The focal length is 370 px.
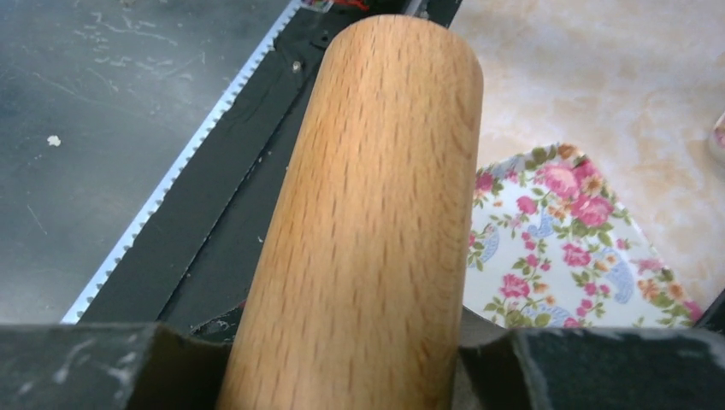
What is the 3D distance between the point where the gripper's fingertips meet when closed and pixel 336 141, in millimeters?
68

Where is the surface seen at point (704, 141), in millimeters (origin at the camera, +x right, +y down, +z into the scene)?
(285, -55, 305)

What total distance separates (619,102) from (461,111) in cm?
30.7

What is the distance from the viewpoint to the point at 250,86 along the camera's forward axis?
1.132ft

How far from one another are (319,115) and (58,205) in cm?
31.8

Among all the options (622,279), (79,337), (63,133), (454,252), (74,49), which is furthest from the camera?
(74,49)

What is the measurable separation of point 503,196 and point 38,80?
45.3cm

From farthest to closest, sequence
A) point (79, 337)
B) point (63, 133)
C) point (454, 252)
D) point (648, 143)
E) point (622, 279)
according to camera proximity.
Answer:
point (63, 133) > point (648, 143) > point (622, 279) > point (454, 252) > point (79, 337)

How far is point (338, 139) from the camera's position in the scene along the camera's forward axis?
9.1 centimetres

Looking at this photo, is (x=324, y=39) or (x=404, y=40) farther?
(x=324, y=39)

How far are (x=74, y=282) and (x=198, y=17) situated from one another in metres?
0.283

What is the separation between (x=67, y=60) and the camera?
1.216 feet

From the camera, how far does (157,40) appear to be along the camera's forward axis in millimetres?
376

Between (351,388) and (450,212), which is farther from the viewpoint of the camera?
(450,212)

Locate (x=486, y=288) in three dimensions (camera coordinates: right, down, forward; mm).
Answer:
(37, 24, 111)

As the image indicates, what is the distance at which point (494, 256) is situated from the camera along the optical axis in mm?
272

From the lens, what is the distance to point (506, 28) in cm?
36.7

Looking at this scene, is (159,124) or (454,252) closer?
(454,252)

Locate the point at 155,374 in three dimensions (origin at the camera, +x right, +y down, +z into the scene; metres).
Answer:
(-0.043, 0.035, 0.076)

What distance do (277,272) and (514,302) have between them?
5.9 cm

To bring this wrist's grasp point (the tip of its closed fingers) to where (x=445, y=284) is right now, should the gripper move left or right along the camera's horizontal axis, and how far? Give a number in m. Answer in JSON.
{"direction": "right", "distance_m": 0.023}

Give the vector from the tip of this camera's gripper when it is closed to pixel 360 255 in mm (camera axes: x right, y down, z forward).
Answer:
(3, -10, -72)

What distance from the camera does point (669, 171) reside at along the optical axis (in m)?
0.296

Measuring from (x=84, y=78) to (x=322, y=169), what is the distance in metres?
0.397

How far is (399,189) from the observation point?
0.085 meters

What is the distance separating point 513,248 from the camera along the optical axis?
274 mm

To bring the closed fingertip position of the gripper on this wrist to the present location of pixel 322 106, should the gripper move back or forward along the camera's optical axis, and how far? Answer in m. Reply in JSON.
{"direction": "back", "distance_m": 0.048}
